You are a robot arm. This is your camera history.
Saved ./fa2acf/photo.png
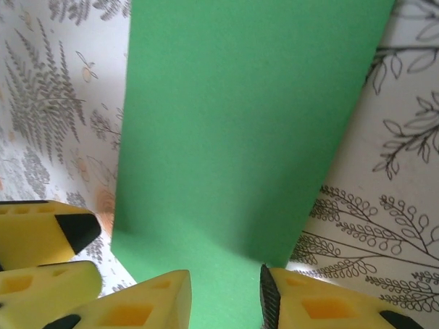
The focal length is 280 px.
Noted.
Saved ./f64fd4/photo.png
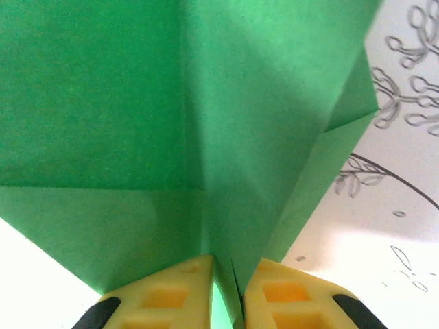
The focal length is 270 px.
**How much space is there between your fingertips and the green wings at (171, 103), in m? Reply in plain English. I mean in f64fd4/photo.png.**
roughly 0.06 meters

